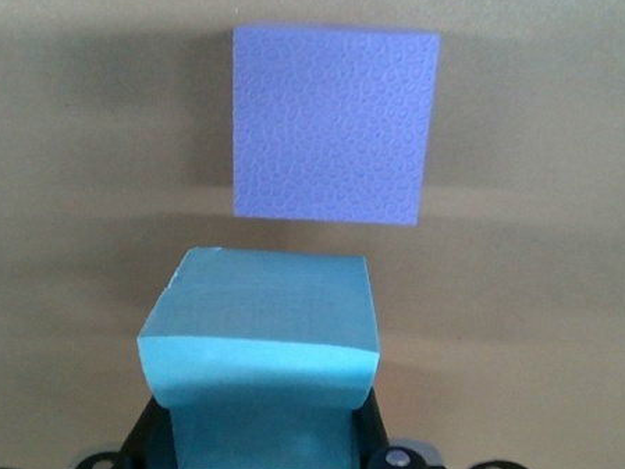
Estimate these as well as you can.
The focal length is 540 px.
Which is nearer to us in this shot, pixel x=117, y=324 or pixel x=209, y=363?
pixel x=209, y=363
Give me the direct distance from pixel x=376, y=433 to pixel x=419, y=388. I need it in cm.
15.3 centimeters
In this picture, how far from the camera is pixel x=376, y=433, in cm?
13.3 centimeters
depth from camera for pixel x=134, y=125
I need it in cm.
22.5 centimeters
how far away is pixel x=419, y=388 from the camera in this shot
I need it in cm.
27.8 centimeters
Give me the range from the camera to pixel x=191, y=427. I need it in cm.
14.5 centimeters
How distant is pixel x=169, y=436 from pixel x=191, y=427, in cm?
0.6 centimeters
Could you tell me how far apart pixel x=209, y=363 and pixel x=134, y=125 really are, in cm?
12.9 centimeters
